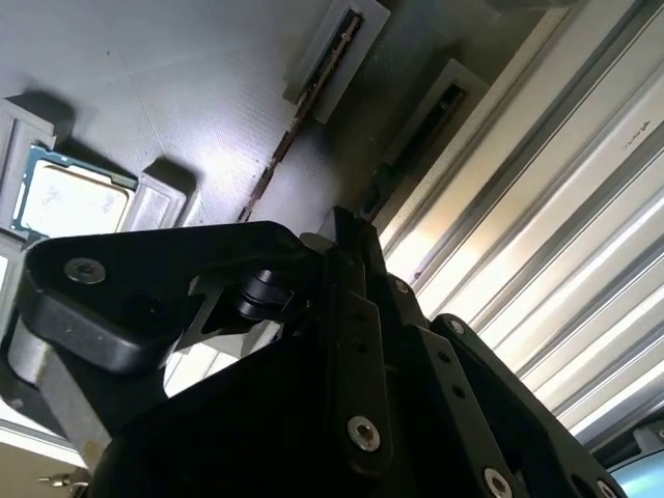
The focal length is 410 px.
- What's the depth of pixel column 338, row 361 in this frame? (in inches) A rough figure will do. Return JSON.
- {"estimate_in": 3}
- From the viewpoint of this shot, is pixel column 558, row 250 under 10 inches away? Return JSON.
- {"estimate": true}
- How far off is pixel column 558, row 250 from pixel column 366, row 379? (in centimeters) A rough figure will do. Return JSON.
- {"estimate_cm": 14}
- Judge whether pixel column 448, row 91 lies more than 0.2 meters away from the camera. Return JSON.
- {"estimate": false}
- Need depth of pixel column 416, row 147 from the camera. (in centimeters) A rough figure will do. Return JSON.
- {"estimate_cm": 14}
